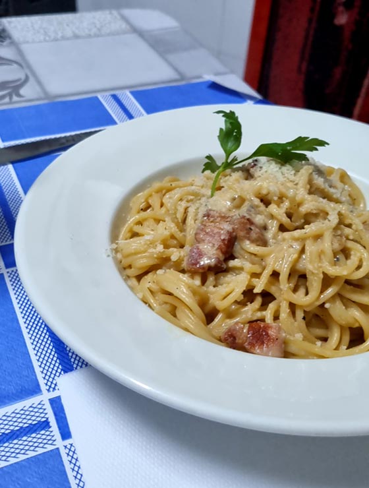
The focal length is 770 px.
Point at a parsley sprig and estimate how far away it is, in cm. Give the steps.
Pixel: (263, 150)
Edge pixels: (205, 156), (327, 144)
Span in pixels = sqrt((327 - 205)^2 + (156 - 144)^2) = 123 px
Real span ≈ 8.0 cm
Depth = focal length * real span / span in pixels = 770 * 8.0 / 123 = 50.1 cm
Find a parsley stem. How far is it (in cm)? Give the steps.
Pixel: (217, 177)
Edge pixels: (210, 196), (227, 157)
Span in pixels = sqrt((227 - 210)^2 + (196 - 157)^2) = 43 px
Real span ≈ 2.7 cm
Depth = focal length * real span / span in pixels = 770 * 2.7 / 43 = 48.3 cm
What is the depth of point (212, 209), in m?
0.496
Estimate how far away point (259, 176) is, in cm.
50.2
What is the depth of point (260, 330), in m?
0.441
